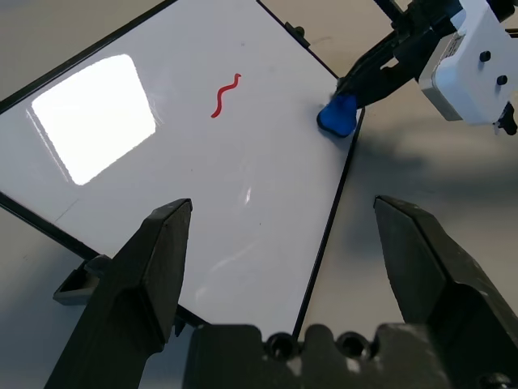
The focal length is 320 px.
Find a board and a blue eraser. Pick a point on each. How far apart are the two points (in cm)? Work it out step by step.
Board: at (119, 138), depth ≈ 18.7 cm
Blue eraser: at (337, 117), depth ≈ 29.7 cm
Difference across the image ≈ 15.9 cm
Depth difference = 29.7 − 18.7 = 11.0 cm
Total distance = √(difference across the image² + depth difference²) = √(15.9² + 11.0²) = 19.3 cm
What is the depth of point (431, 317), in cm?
8.0
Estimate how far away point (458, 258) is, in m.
0.080
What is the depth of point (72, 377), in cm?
5.7
